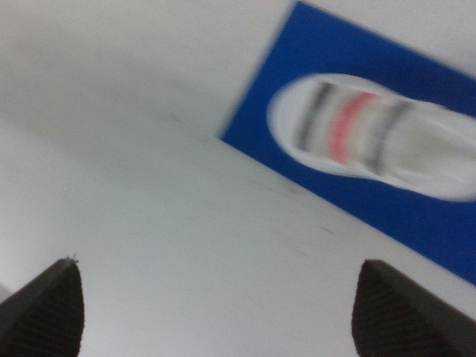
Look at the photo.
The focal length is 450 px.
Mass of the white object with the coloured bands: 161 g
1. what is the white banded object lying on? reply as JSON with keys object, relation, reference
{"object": "white banded object", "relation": "on", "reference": "blue rectangle"}
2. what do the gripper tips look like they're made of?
dark rubber or plastic
3. how far forward must the claw go to be level with the spot at x=386, y=136
Around 126 mm.
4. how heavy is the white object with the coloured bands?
The white object with the coloured bands has a mass of 161 g.
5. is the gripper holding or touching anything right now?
No, there's nothing between the two fingertips.
6. For alignment with the spot at x=386, y=136, how should the TCP move across and up or down in its own frame?
94 mm right / 13 mm up.
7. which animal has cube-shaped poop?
Wombats are known for their cube-shaped poop.
